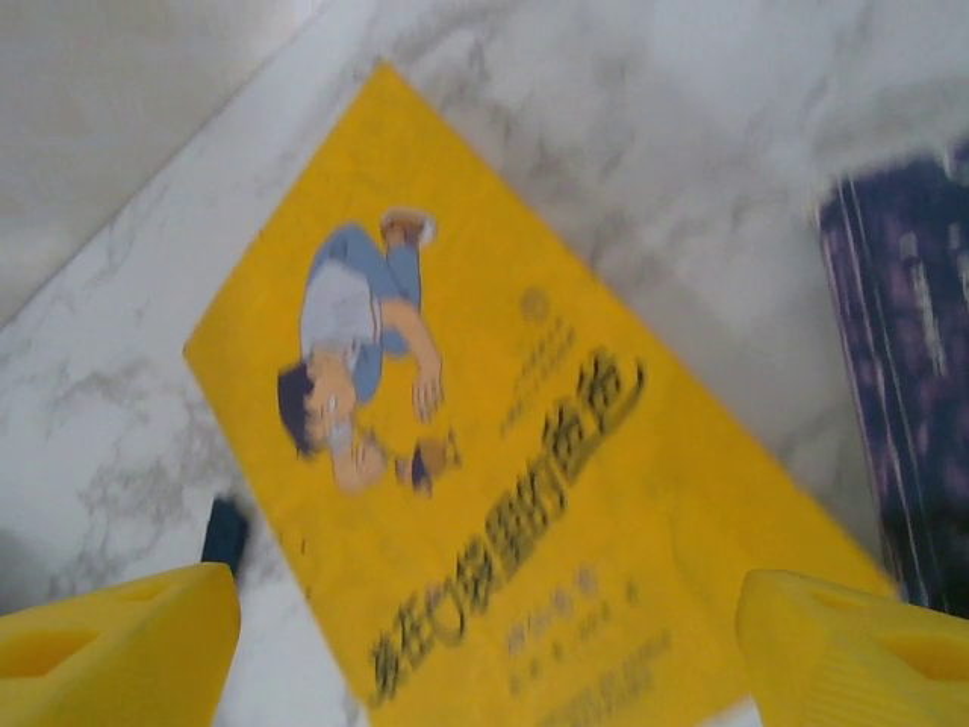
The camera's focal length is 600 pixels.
Input: So if the arm pushes the gripper 7 centimetres forward, do the fingertips end up past the dark book at <909, 379> or not?
a) Yes
b) No
Output: a)
Input: If the fingertips moved straight toward the yellow book at <500, 455> and could travel 10 centimetres, would they fall short of it?
a) No
b) Yes
Output: a)
Input: Give the sideways direction in the photo in which the dark book at <909, 379> must be moved to align with the gripper.
a) right
b) left
Output: b)
